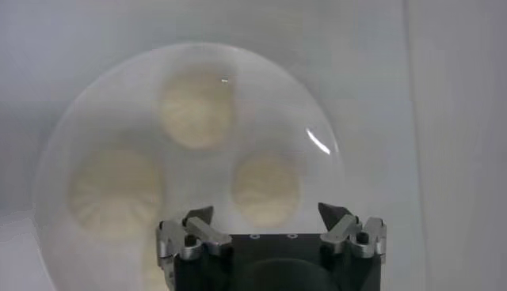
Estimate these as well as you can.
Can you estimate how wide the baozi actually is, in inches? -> 3.3
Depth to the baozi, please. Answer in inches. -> 12.5
